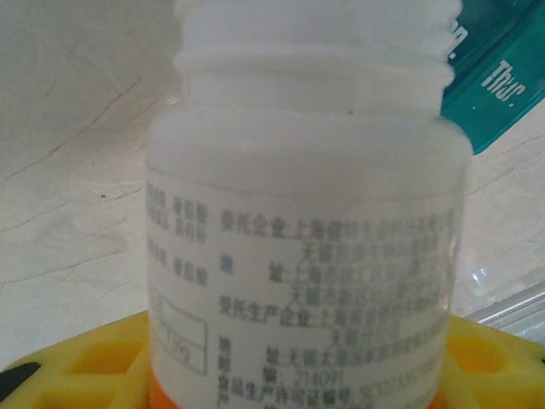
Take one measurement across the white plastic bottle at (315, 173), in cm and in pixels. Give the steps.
Real span ≈ 4.7 cm
Opposite edges: (148, 173), (466, 173)
Span in pixels = 466 - 148 = 318 px
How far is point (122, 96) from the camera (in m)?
0.09
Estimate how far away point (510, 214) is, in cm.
19.1
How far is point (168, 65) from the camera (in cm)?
8.9
